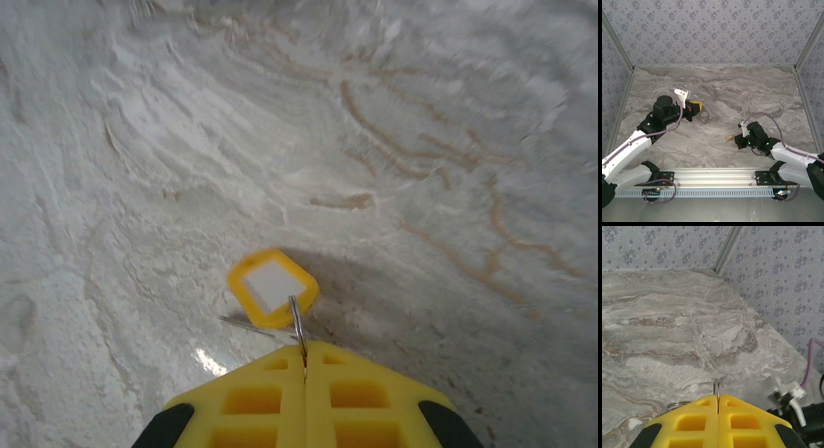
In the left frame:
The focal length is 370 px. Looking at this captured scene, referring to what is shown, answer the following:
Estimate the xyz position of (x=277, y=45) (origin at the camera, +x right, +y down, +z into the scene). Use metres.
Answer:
(-0.010, -0.080, 0.163)

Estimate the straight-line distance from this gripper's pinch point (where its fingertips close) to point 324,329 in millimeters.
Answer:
31

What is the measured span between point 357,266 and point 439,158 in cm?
4.6

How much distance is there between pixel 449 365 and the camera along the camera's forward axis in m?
0.106

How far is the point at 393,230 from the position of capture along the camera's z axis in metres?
0.123

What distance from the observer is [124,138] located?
189 millimetres

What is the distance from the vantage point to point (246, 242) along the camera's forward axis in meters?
0.144

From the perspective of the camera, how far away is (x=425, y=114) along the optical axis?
0.128 m

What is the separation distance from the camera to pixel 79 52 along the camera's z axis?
0.739 ft

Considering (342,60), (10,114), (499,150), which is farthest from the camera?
(10,114)

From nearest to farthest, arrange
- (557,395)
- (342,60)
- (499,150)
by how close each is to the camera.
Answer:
(557,395) < (499,150) < (342,60)

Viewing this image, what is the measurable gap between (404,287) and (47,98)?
244mm

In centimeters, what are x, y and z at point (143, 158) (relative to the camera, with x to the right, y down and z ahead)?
(-7.7, -3.2, 17.9)

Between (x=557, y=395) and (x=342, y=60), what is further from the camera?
(x=342, y=60)

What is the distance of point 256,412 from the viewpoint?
74mm

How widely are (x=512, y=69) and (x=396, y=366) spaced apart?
0.341ft

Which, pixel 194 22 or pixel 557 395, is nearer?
pixel 557 395

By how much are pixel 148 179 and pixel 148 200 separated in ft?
0.037

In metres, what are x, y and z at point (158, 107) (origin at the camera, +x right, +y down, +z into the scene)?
(-0.072, -0.059, 0.184)

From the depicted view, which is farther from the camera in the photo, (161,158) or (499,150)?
(161,158)

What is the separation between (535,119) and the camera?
0.373ft

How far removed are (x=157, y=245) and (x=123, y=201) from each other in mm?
34

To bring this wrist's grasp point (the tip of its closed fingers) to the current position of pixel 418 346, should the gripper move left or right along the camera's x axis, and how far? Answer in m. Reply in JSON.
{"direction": "right", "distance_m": 0.035}

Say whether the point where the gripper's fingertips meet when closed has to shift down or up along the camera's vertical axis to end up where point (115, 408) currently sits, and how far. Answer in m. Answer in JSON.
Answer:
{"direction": "down", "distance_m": 0.041}

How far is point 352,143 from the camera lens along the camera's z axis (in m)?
0.136

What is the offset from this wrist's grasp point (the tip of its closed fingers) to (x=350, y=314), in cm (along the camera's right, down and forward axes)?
(1.5, -0.5, 2.8)

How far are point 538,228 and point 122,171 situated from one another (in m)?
0.179
